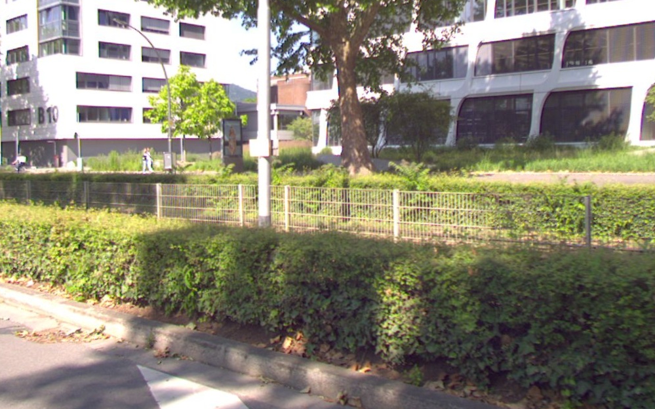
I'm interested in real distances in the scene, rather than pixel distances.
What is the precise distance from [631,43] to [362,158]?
19.9 metres

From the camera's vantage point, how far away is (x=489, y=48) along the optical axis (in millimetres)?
42856

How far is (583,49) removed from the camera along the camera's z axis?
39.1 m

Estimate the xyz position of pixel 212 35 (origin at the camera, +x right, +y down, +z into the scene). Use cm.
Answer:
(-1398, -1989, 7731)

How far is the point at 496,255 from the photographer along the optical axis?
913cm

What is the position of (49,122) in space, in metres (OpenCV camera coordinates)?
(-27.94, -8.04, 64.44)

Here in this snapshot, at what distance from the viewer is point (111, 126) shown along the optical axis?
67.9 metres

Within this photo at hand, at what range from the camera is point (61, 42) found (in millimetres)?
63117

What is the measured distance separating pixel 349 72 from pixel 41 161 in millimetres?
50616

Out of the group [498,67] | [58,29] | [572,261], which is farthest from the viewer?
[58,29]

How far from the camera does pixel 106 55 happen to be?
66930mm

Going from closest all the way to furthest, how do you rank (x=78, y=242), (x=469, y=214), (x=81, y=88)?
(x=78, y=242) → (x=469, y=214) → (x=81, y=88)

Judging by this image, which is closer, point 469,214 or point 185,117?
point 469,214

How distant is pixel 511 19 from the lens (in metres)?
41.8

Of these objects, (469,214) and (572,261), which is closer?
(572,261)

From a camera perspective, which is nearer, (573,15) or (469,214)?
(469,214)

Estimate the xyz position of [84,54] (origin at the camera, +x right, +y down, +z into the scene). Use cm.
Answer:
(-2462, -1477, 6459)

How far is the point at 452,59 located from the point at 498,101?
4.47 m

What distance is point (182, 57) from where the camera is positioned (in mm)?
74114

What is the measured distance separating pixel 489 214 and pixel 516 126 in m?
32.4

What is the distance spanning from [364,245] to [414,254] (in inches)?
48.1

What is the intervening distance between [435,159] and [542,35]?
11.7 meters

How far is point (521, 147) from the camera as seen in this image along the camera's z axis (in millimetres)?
42140
